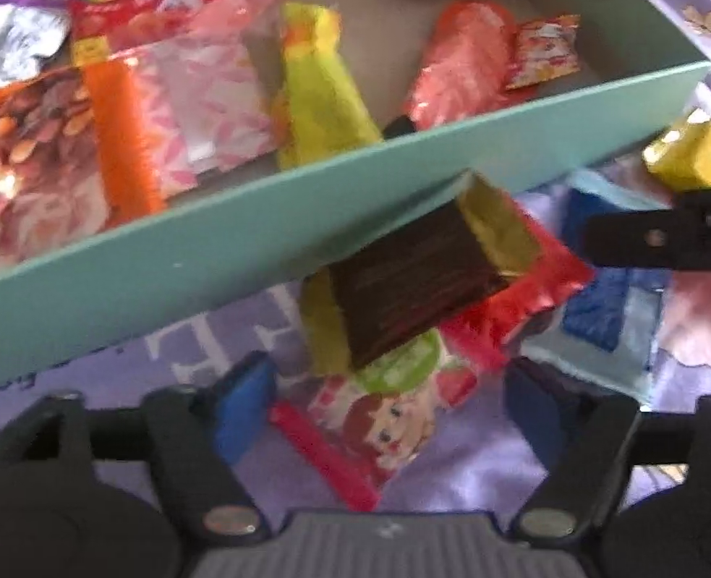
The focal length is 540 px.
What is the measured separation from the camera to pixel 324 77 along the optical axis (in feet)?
0.627

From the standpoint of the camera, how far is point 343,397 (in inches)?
6.26

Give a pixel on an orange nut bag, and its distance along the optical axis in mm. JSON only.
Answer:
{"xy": [65, 140], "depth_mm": 163}

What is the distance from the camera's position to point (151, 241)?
13.3 cm

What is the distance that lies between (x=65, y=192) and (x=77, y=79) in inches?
2.35

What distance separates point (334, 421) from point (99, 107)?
0.449 ft

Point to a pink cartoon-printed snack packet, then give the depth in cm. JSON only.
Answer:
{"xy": [383, 426], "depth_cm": 15.3}

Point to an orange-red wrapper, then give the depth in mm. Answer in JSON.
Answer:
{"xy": [463, 61], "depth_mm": 219}

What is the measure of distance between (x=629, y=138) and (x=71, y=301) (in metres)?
0.228

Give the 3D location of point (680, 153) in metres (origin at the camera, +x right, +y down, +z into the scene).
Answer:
(0.154, -0.062, 0.215)

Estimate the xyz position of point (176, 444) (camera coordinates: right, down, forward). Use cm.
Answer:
(-2.9, 2.6, 8.1)

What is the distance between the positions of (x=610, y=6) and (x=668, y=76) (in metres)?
0.076

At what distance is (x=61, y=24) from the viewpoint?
22.0cm

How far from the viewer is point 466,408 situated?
0.171 metres

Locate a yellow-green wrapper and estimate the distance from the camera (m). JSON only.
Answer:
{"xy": [318, 97], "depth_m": 0.189}

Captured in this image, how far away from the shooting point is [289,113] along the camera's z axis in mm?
193

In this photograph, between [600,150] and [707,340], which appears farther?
[600,150]

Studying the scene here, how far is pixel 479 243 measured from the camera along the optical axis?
162mm

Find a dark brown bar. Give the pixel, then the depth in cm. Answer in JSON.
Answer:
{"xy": [419, 285], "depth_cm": 16.5}

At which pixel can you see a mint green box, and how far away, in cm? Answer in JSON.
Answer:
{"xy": [210, 270], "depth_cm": 15.7}

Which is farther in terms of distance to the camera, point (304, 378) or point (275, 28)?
point (275, 28)

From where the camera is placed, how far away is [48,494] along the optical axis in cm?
6.2

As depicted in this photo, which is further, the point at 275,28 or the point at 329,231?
the point at 275,28
